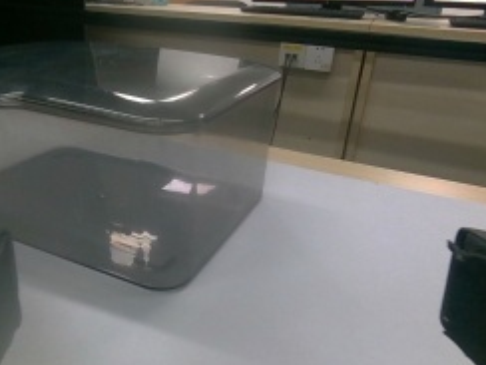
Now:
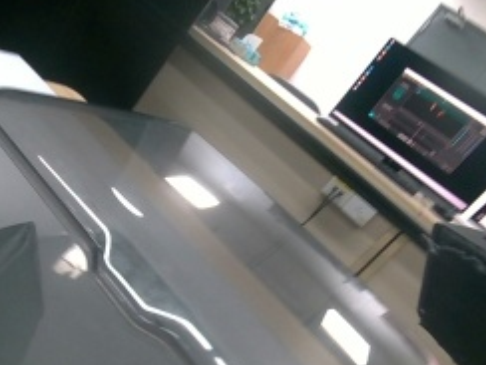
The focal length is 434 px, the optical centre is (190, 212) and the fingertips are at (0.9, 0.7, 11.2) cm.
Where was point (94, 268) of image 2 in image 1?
out of view
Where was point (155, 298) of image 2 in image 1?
[7, 89]
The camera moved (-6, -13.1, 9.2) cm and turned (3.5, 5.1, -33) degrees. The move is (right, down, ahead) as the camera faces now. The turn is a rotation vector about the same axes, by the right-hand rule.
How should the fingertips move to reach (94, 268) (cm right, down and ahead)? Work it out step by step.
In image 1: out of view, so can't triangulate
Depth ≈ 14.8 cm
Right of the camera = (x - centre x) * depth / focal length = (94 - 190) * 14.8 / 434 = -3.3 cm
Down from the camera = (y - centre y) * depth / focal length = (268 - 212) * 14.8 / 434 = 1.9 cm
Offset = (right, down, depth) - fingertips = (-3.3, 1.9, 14.8) - (0.9, 0.7, 11.2) = (-4.2, 1.2, 3.6) cm
Between the fingers? no
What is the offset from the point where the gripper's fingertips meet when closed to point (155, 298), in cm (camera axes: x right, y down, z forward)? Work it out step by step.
In image 1: (7, 89)
Lens distortion: small
With the camera's turn undone = (7, 89) rotated by (-3.5, -5.1, 33) degrees = (58, 21)
Disparity in y = 21 - 298 = -277 px
Pixels from centre = 21 - 212 = -191 px
Depth = (focal length * move down - pixels from centre * move ahead) / disparity = (434 * (-13.1) - (-191) * 9.2) / (-277) = (-5685.4 - (-1757.2)) / (-277) = -3928.2 / (-277) = 14.2 cm
Right of the camera = (x - centre x) * depth / focal length = (155 - 190) * 14.2 / 434 = -1.1 cm
Down from the camera = (y - centre y) * depth / focal length = (298 - 212) * 14.2 / 434 = 2.8 cm
Offset = (right, down, depth) - fingertips = (-1.1, 2.8, 14.2) - (0.9, 0.7, 11.2) = (-2.0, 2.1, 3.0) cm
Between the fingers? no
